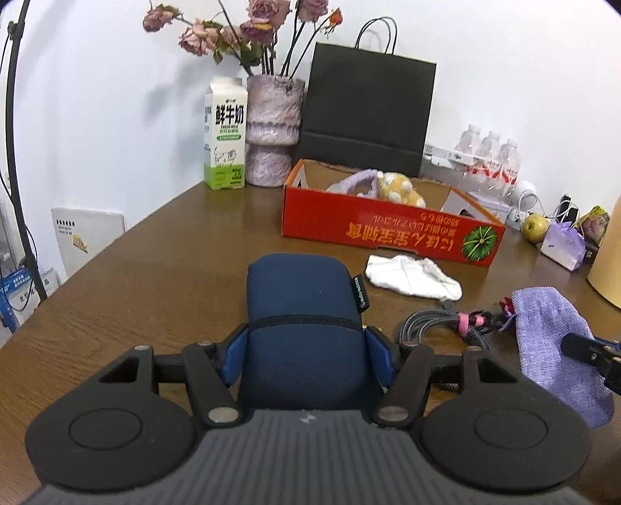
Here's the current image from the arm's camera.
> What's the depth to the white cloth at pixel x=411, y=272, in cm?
About 32.4 centimeters.
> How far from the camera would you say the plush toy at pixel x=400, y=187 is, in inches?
About 17.4 inches.
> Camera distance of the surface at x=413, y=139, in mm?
About 525 millimeters.
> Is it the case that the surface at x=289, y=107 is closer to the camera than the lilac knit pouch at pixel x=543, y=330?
Nope.
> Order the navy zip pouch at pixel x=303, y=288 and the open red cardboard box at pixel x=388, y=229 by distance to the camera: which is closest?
The navy zip pouch.
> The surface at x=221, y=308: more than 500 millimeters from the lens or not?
Nope.
